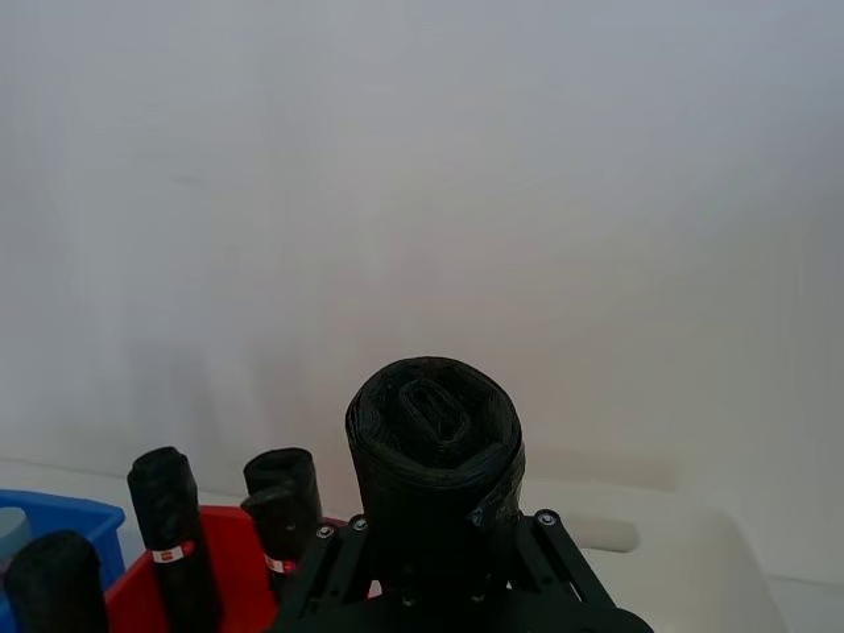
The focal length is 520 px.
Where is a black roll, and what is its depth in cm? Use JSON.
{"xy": [431, 427], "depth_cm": 11.4}
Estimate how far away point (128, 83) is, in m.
0.459
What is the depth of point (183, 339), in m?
0.531
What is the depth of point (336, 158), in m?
0.433
